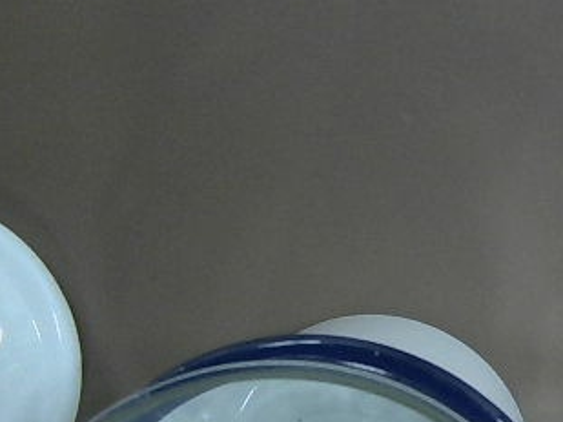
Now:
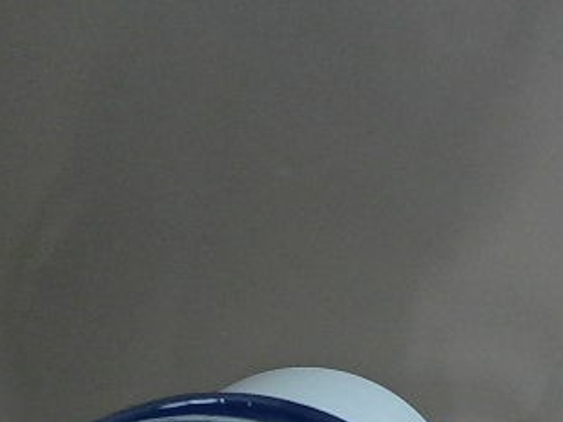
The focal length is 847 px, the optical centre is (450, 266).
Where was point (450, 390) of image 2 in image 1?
[535, 360]
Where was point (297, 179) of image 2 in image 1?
[420, 126]
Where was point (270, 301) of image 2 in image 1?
[373, 242]
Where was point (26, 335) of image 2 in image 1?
[130, 235]
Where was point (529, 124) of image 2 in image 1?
out of view
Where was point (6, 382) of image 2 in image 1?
[103, 277]
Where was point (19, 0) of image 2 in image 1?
out of view
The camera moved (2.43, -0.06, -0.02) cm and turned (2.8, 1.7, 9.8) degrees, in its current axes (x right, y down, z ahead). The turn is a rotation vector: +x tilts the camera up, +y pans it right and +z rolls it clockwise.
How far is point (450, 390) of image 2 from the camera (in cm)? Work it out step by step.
Same point in image 1: (535, 360)
Lens distortion: small
Corrected for the turn = (535, 360) rotated by (-2.8, -1.7, -9.8) degrees = (529, 388)
Disparity in x = 529 - 450 = 79 px
Pixels from centre = 529 - 450 = 79 px
Depth = (focal length · move right - pixels from centre · move ahead) / disparity = (847 · 2.43 - 79 · (-0.02)) / 79 = (2058.21 - (-1.58)) / 79 = 2059.79 / 79 = 26.1 cm
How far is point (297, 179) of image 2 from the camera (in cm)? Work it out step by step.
Same point in image 1: (420, 126)
Lens distortion: small
Corrected for the turn = (420, 126) rotated by (-2.8, -1.7, -9.8) degrees = (375, 177)
Disparity in x = 375 - 297 = 78 px
Pixels from centre = 375 - 450 = -75 px
Depth = (focal length · move right - pixels from centre · move ahead) / disparity = (847 · 2.43 - (-75) · (-0.02)) / 78 = (2058.21 - 1.5) / 78 = 2056.71 / 78 = 26.4 cm
